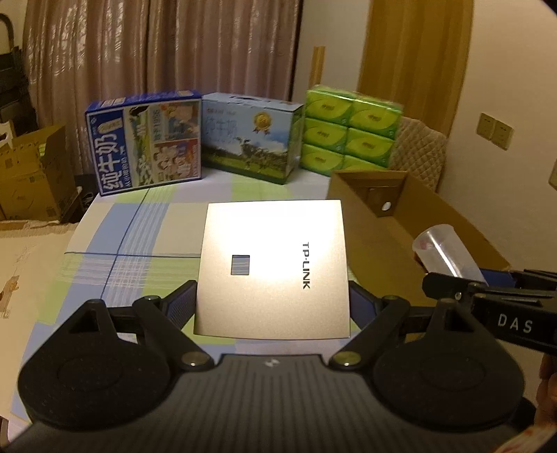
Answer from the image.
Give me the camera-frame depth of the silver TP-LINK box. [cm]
Roughly 14.0 centimeters
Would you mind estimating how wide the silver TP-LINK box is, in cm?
Roughly 8.2 centimeters
